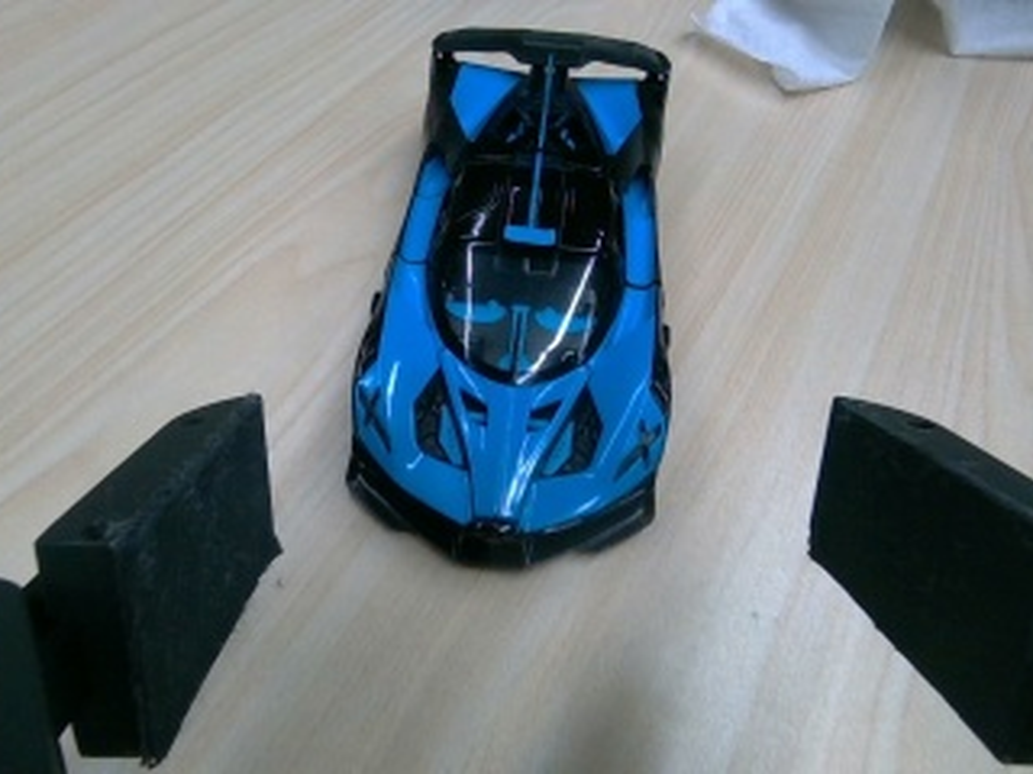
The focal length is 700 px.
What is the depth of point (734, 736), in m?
0.13
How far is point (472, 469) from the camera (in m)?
0.14
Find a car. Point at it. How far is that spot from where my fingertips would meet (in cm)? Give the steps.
Where the fingertips would meet: at (540, 433), depth ≈ 11.4 cm
Car: at (511, 372), depth ≈ 14.8 cm
Forward = object depth − fingertip depth = 14.8 − 11.4 = 3.4 cm
Right of the fingertips ≈ -0.3 cm
Down from the fingertips ≈ -1.1 cm
Straight-line distance = √(forward² + right² + down²) = √(3.4² + (-0.3)² + (-1.1)²) = 3.6 cm
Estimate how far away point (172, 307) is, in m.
0.18
